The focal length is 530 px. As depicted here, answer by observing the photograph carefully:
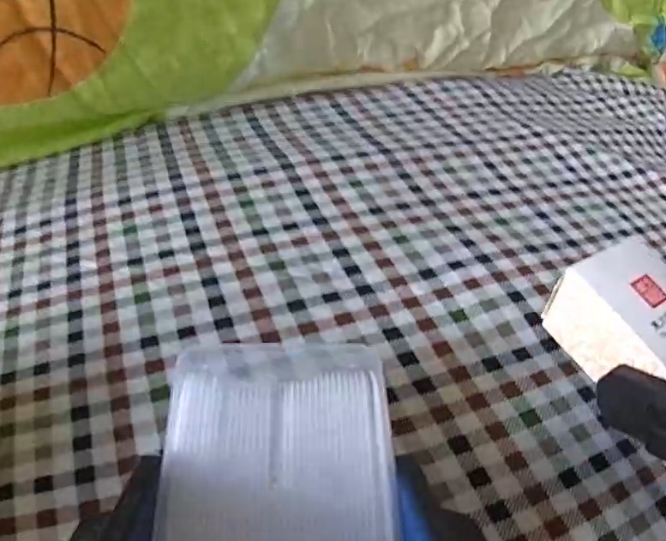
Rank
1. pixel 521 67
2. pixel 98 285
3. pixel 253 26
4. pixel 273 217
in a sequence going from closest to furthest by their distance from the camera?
pixel 98 285 < pixel 273 217 < pixel 253 26 < pixel 521 67

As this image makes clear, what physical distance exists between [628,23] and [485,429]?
460 mm

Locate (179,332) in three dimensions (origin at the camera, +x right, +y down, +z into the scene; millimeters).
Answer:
(-54, 21, 178)

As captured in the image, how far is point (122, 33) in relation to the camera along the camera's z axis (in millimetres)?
239

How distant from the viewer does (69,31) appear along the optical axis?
222 millimetres

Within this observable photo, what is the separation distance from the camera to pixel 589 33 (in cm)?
39.9

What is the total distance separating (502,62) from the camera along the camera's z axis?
0.379 m

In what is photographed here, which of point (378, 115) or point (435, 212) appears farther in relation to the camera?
point (378, 115)

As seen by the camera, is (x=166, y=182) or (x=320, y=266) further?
(x=166, y=182)

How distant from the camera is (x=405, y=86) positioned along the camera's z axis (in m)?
0.354

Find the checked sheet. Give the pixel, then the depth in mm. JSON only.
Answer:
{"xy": [291, 231], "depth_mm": 226}

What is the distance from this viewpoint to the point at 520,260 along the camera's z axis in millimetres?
214

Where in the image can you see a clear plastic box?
[273, 436]

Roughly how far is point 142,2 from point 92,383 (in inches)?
7.70

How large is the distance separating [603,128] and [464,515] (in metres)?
0.337

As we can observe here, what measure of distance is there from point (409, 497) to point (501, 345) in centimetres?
9.6

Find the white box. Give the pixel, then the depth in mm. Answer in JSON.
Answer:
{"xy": [626, 316], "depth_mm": 128}

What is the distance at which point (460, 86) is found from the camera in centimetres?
35.7

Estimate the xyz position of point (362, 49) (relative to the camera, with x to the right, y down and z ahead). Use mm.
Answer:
(22, -146, 325)

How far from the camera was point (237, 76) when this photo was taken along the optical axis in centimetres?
29.4
